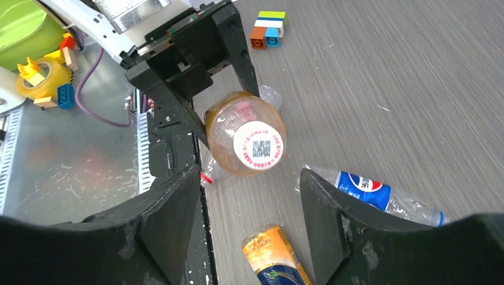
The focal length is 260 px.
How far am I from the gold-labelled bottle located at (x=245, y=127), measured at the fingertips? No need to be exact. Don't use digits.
twenty-eight millimetres
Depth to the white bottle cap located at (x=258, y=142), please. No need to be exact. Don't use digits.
one hundred fifty-eight millimetres
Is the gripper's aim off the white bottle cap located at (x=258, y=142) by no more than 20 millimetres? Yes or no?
yes
